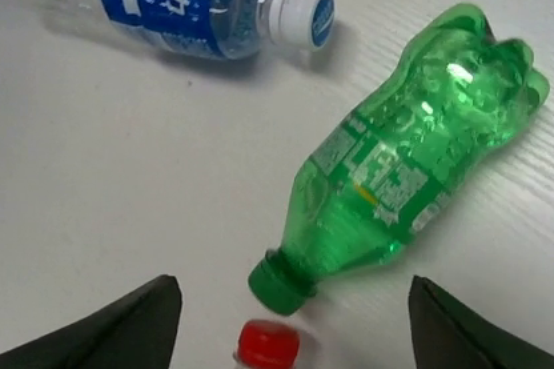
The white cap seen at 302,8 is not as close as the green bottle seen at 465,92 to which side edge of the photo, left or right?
right
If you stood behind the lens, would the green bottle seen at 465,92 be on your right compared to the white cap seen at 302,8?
yes
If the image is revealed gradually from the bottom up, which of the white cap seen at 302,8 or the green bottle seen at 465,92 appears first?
the green bottle
